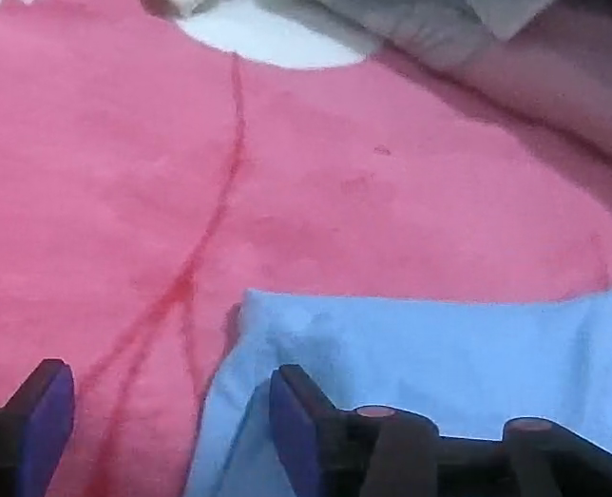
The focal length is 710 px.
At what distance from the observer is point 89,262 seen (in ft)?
0.548

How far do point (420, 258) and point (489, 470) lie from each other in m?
0.106

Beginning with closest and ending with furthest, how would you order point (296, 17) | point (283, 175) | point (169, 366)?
point (169, 366)
point (283, 175)
point (296, 17)

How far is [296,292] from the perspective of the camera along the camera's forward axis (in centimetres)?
17.9

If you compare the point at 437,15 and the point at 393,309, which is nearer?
the point at 393,309

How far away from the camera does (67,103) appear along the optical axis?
0.645 ft

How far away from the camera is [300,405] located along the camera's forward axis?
11.8cm

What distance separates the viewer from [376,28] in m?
0.253

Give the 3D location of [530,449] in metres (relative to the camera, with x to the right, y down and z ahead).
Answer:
(0.032, 0.028, 0.093)

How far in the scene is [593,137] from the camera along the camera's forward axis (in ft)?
0.802

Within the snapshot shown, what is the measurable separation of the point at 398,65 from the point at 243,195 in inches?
3.65

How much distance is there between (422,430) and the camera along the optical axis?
99 mm

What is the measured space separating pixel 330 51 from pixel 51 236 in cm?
12.5

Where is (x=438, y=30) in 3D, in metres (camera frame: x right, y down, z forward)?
(0.049, -0.077, 0.245)

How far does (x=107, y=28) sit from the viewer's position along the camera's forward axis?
0.724 ft

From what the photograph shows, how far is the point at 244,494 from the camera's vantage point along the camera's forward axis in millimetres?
137

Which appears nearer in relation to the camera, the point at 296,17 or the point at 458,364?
the point at 458,364

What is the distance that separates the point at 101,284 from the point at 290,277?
0.156 feet

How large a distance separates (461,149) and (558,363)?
8.0 centimetres

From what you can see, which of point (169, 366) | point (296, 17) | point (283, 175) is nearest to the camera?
point (169, 366)

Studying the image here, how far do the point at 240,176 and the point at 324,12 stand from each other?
0.320ft

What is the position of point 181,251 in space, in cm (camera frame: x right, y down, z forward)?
(-3.1, 0.1, 17.7)

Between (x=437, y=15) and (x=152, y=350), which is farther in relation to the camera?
(x=437, y=15)
